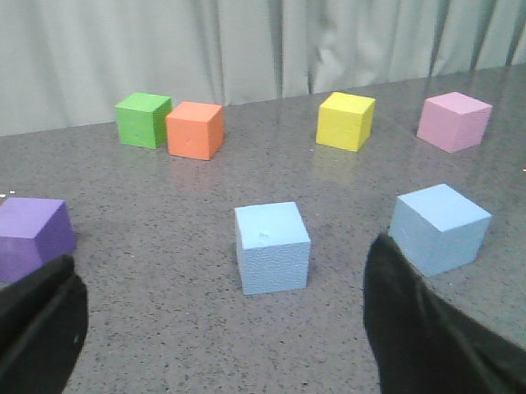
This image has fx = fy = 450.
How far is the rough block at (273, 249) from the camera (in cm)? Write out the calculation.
True size ≈ 8.2 cm
Edge pixels: (269, 204), (278, 291)
Size in pixels = √((278 - 269)² + (291 - 204)²) = 87 px
Depth = focal length × true size / size in pixels = 450 × 8.2 / 87 = 42.4 cm
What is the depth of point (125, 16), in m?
0.678
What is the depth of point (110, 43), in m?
0.692
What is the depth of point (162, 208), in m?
0.536
